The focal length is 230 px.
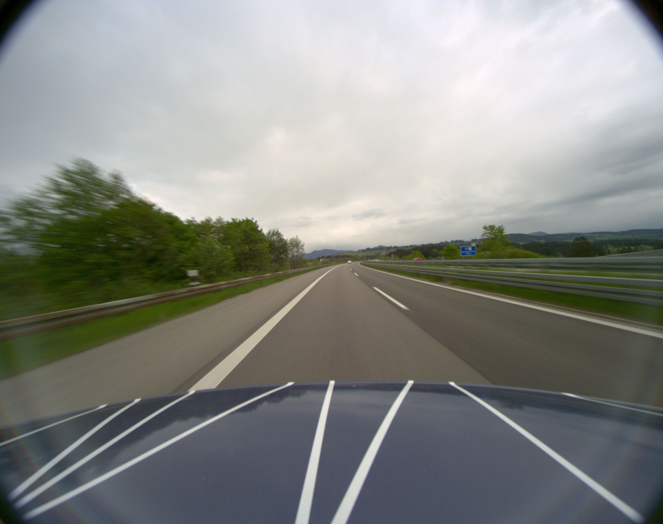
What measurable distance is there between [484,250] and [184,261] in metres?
63.6

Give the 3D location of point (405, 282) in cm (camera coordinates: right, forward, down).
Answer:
(533, 1721, 133)

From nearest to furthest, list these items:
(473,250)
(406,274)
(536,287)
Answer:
(536,287), (406,274), (473,250)

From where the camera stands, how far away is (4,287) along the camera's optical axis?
1141cm

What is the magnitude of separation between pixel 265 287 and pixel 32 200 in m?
12.2

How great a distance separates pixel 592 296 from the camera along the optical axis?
6.31m

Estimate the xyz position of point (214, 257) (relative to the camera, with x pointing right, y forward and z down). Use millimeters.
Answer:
(-11401, 22469, -654)

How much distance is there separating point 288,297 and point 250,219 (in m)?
28.0

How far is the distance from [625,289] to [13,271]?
2438cm

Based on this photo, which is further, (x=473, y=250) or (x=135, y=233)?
(x=473, y=250)

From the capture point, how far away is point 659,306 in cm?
503

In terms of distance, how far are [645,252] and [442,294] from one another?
123490mm

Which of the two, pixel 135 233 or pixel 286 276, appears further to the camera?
pixel 286 276

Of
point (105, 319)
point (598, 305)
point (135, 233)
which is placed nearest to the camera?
point (105, 319)

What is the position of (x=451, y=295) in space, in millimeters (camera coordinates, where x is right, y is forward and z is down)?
(5449, 10725, 1409)

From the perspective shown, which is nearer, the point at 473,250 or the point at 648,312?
the point at 648,312

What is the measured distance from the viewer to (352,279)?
822 inches

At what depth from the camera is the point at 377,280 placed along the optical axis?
1918 cm

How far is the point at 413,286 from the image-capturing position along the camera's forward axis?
14.5 m

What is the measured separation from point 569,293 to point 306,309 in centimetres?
808

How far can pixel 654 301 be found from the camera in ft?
16.6

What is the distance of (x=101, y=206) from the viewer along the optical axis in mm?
12718

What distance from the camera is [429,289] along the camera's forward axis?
13.1m
